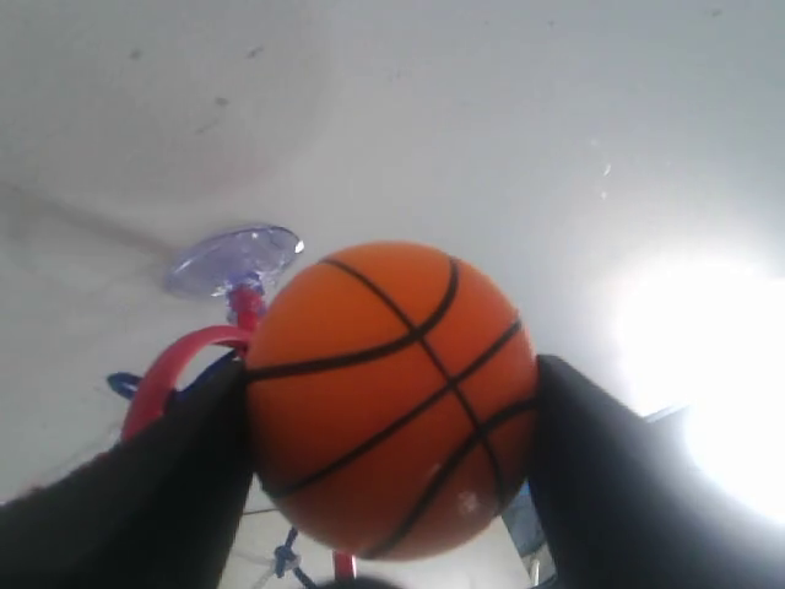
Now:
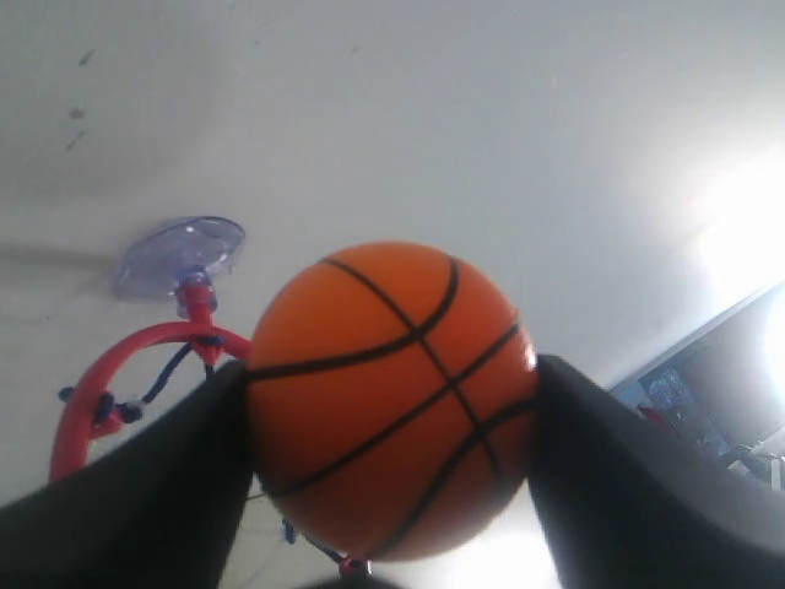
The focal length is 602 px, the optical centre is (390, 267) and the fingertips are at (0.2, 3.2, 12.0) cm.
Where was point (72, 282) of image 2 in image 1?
[132, 265]
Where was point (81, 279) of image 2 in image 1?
[141, 263]
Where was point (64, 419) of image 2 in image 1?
[132, 413]
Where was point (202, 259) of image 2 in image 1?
[260, 267]
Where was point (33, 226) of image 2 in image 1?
[127, 203]
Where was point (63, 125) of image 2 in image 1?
[203, 111]
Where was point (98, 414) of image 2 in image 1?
[165, 410]
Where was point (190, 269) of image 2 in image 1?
[247, 275]
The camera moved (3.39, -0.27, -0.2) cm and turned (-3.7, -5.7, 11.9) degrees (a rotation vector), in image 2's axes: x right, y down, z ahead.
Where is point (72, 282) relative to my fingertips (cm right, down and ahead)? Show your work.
Same point in image 1: (132, 265)
Lens distortion: small
Corrected for the turn = (132, 265) rotated by (3.7, 5.7, -11.9) degrees = (201, 272)
Disparity in x = 201 - 72 = 129 px
Pixels from centre = 201 - 390 = -189 px
Depth = (focal length * move right - pixels from centre * move ahead) / disparity = (602 * 3.39 - (-189) * (-0.2)) / 129 = (2040.78 - 37.8) / 129 = 2002.98 / 129 = 15.5 cm
Right of the camera = (x - centre x) * depth / focal length = (72 - 390) * 15.5 / 602 = -8.2 cm
Down from the camera = (y - centre y) * depth / focal length = (282 - 267) * 15.5 / 602 = 0.4 cm
From the fingertips = (right, down, depth) - fingertips = (-8.2, 0.4, 15.5) - (0.2, 3.2, 12.0) = (-8.4, -2.8, 3.5) cm
Between the fingers? no
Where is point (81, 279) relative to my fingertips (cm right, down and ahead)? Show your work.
Same point in image 1: (141, 263)
Lens distortion: small
Corrected for the turn = (141, 263) rotated by (3.7, 5.7, -11.9) degrees = (209, 269)
Disparity in x = 209 - 81 = 128 px
Pixels from centre = 209 - 390 = -181 px
Depth = (focal length * move right - pixels from centre * move ahead) / disparity = (602 * 3.39 - (-181) * (-0.2)) / 128 = (2040.78 - 36.2) / 128 = 2004.58 / 128 = 15.7 cm
Right of the camera = (x - centre x) * depth / focal length = (81 - 390) * 15.7 / 602 = -8.1 cm
Down from the camera = (y - centre y) * depth / focal length = (279 - 267) * 15.7 / 602 = 0.3 cm
From the fingertips = (right, down, depth) - fingertips = (-8.1, 0.3, 15.7) - (0.2, 3.2, 12.0) = (-8.3, -2.9, 3.7) cm
Between the fingers? no
